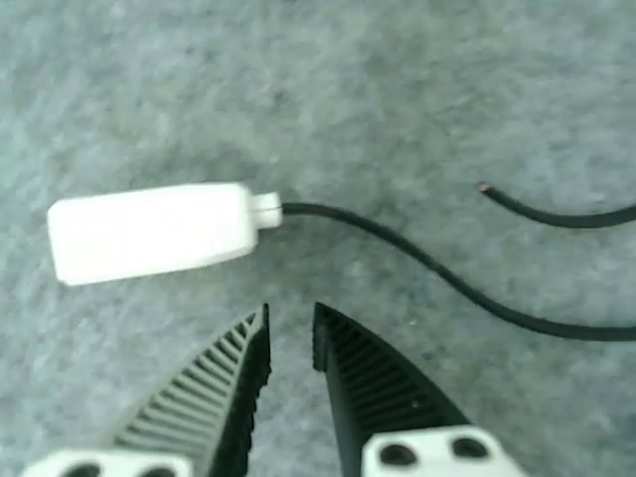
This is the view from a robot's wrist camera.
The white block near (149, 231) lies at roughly 0.113 metres from the camera.
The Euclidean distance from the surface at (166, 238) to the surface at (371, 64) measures 0.083 metres.
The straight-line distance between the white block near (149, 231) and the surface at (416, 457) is 0.080 metres.
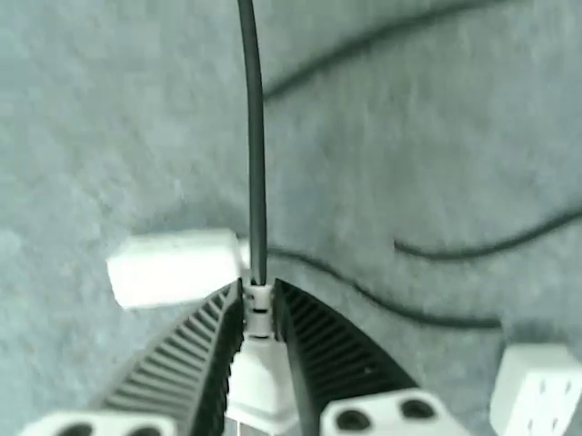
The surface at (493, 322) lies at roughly 0.201 metres from the camera.
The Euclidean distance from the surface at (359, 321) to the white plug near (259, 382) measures 0.089 metres.
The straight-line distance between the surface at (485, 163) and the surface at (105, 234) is 0.175 metres.
